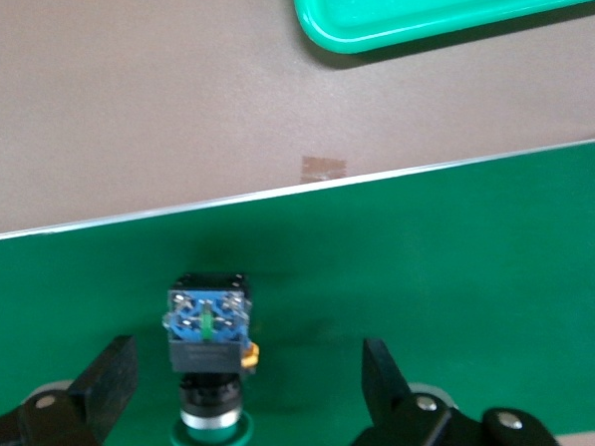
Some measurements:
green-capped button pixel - (208, 341)
